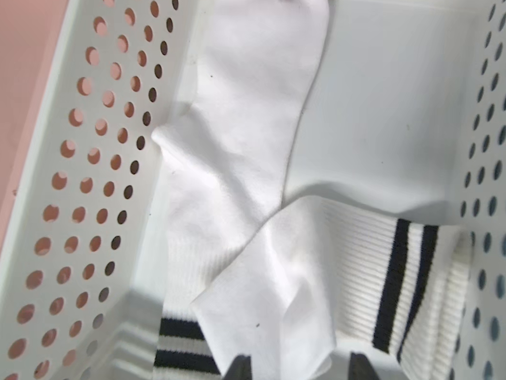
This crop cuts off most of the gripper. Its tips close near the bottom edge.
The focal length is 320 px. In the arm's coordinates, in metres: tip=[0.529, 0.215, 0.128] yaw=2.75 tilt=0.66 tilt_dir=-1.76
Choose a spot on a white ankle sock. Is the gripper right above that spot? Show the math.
White ankle sock: at (225, 145)
Where the gripper would land: (310, 329)
Offset right in the image ≈ -0.060 m
Offset up in the image ≈ 0.098 m
Image right, in the arm's axes = (cos(yaw), sin(yaw)) = (cos(2.75), sin(2.75)) = (-0.924, 0.382)
Image up, in the arm's axes = (-sin(yaw), cos(yaw)) = (-0.382, -0.924)
Move = offset right × image right + offset up × image up = -0.060 × (-0.924, 0.382) + 0.098 × (-0.382, -0.924) = (0.018, -0.113) m
New position = tip + move = (0.529, 0.215) + (0.018, -0.113) = (0.547, 0.102) m
Length of the move = √(0.018² + (-0.113)²) = 0.114 m
Lined up (within 0.02 m)? 0.114 ≥ 0.02, so no
